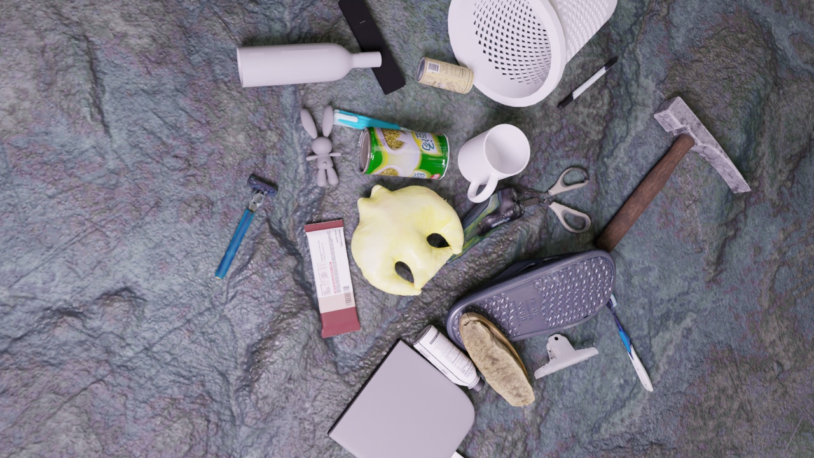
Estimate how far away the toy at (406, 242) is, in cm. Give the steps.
Edges: (350, 242), (463, 241)
True size across the view ≈ 15.9 cm
Apparent size = sqrt((463 - 350)^2 + (242 - 241)^2) = 113 px
Focal length ≈ 580 px
Depth = focal length * true size / apparent size = 580 * 15.9 / 113 = 81.6 cm
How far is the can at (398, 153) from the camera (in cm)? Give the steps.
Edges: (359, 149), (449, 157)
True size across the view ≈ 12.9 cm
Apparent size = sqrt((449 - 359)^2 + (157 - 149)^2) = 90 px
Depth = focal length * true size / apparent size = 580 * 12.9 / 90 = 83.1 cm
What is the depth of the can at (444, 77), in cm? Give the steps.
Edges: (417, 69), (473, 83)
True size across the view ≈ 8.6 cm
Apparent size = sqrt((473 - 417)^2 + (83 - 69)^2) = 58 px
Depth = focal length * true size / apparent size = 580 * 8.6 / 58 = 86.0 cm
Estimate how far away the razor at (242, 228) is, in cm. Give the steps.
Edges: (267, 181), (215, 276)
True size across the view ≈ 14.4 cm
Apparent size = sqrt((267 - 215)^2 + (276 - 181)^2) = 108 px
Depth = focal length * true size / apparent size = 580 * 14.4 / 108 = 77.3 cm
